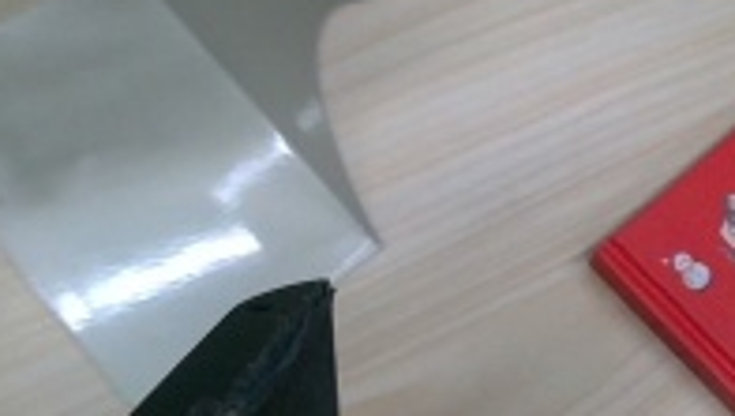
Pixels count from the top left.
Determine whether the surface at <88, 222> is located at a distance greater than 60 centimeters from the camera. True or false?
false
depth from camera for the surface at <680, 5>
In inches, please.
Measured from the camera, the surface at <680, 5> is 12.0 inches away.
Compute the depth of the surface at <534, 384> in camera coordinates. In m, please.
Seen from the camera, the surface at <534, 384> lies at a depth of 0.240 meters.
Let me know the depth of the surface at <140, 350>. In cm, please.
The distance between the lens and the surface at <140, 350> is 24.7 centimeters.
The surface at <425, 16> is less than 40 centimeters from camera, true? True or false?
true
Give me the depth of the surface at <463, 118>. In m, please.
The surface at <463, 118> lies at roughly 0.282 meters from the camera.
